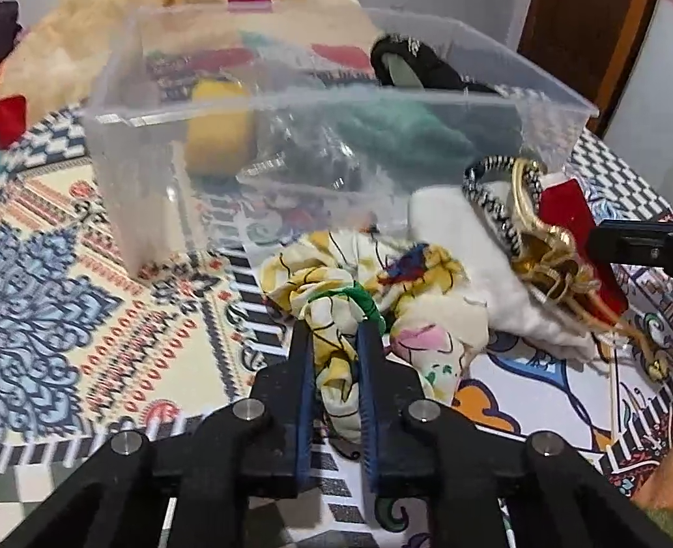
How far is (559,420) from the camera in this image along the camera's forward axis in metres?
0.140

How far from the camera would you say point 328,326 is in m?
0.121

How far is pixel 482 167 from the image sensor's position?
18.0cm

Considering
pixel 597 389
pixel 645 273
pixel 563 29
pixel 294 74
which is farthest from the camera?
pixel 563 29

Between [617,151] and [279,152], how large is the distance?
1.417 m

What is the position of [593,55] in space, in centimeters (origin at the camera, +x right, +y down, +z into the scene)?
(130.2, -105.9, 148.4)

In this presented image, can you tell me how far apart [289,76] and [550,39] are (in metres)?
2.157

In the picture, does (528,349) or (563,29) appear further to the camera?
(563,29)

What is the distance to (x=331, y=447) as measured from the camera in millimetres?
127

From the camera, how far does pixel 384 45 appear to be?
0.772 feet

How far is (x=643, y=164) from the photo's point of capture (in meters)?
1.000

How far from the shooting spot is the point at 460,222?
15.6 cm

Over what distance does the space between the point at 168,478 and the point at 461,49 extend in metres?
0.338

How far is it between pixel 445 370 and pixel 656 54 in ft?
4.457

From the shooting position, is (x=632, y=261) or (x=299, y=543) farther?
(x=632, y=261)

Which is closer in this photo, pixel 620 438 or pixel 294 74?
pixel 620 438

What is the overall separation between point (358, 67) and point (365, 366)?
0.910 feet

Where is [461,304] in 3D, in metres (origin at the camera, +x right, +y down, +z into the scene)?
(0.042, 0.011, 0.132)

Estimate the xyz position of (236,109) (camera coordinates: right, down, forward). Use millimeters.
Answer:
(-33, -53, 121)

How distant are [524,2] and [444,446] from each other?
8.180 ft

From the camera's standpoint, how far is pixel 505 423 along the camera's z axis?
0.455ft

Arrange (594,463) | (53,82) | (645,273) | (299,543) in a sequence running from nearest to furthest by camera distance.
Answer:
1. (299,543)
2. (594,463)
3. (645,273)
4. (53,82)

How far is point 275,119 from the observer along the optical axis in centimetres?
13.0
